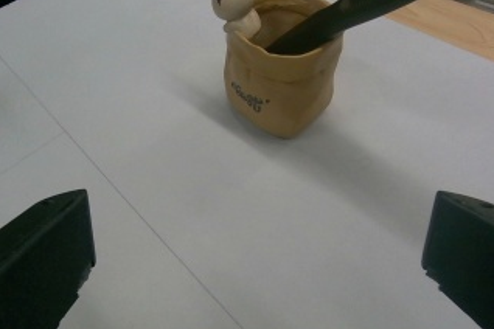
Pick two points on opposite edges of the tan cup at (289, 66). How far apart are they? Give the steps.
True size ≈ 7.4 cm
Edge pixels: (226, 61), (333, 71)
Size in pixels = √((333 − 226)² + (71 − 61)²) = 107 px
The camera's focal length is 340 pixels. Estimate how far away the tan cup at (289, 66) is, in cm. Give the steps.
Distance from the camera = focal length × true size / size in pixels = 340 × 7.4 / 107 = 23.5 cm
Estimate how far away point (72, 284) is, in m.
0.080
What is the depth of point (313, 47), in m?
0.207
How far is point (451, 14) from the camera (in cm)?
35.3
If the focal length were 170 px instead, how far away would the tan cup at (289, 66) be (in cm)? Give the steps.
Distance from the camera = focal length × true size / size in pixels = 170 × 7.4 / 107 = 11.8 cm
